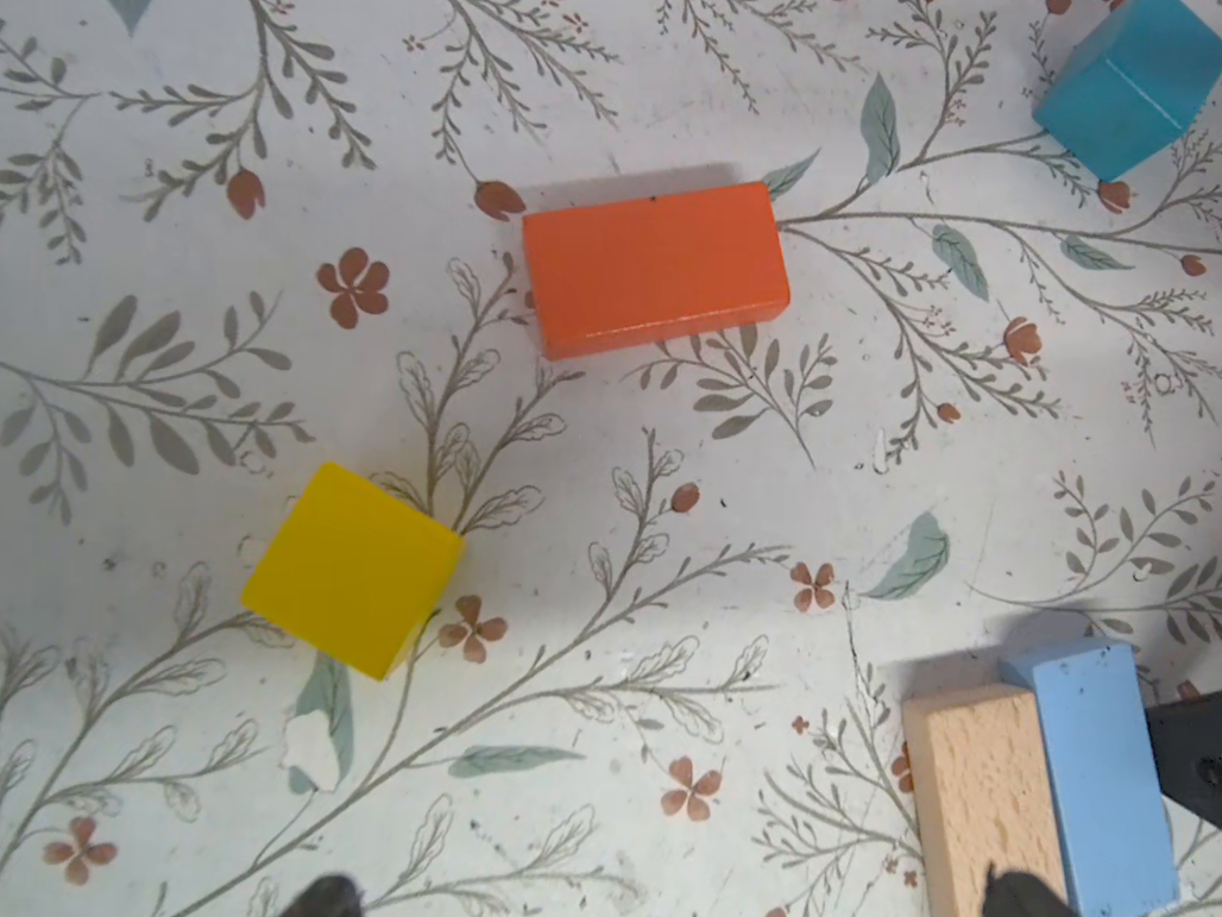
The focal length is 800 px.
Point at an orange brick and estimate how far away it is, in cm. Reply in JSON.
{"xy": [656, 267], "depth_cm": 18.8}
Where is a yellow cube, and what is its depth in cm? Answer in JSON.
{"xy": [353, 570], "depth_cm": 15.4}
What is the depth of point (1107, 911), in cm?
19.3
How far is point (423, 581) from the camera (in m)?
0.156
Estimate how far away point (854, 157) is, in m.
0.219
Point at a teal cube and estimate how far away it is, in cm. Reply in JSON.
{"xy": [1132, 76], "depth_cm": 20.4}
